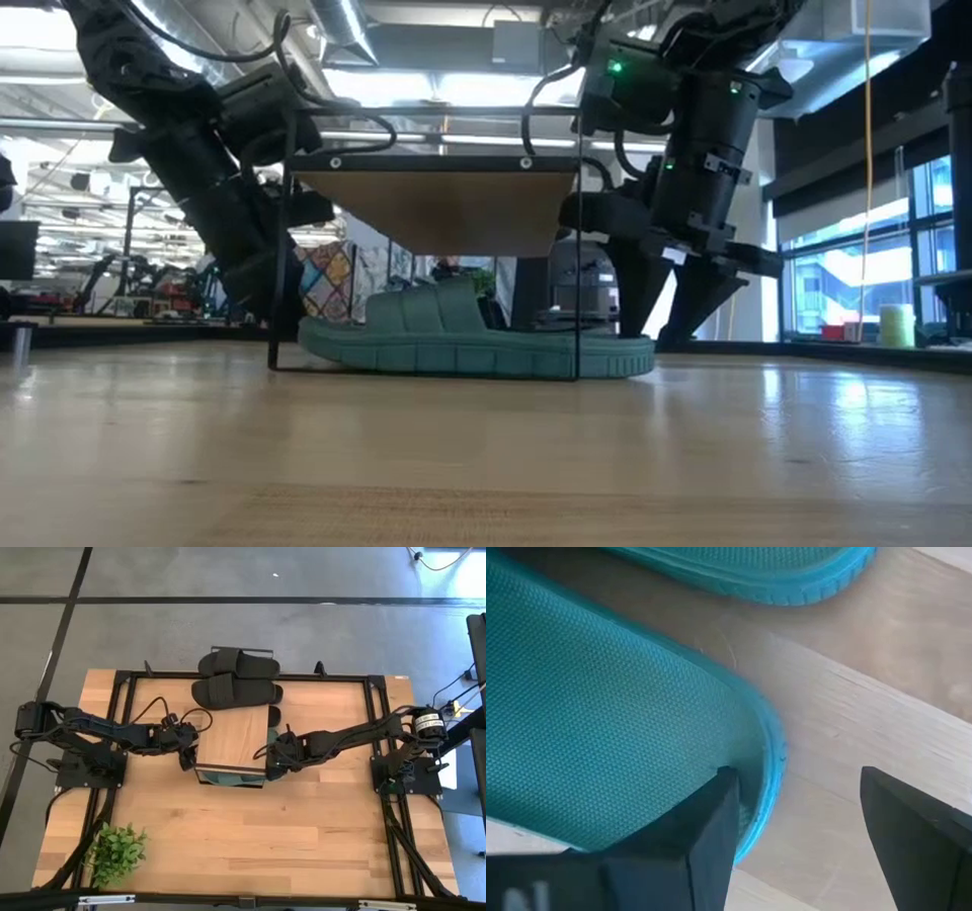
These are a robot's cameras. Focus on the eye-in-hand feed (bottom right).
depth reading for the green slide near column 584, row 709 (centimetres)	12.7
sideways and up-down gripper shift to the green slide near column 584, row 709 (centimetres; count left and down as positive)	[+8.5, -1.9]
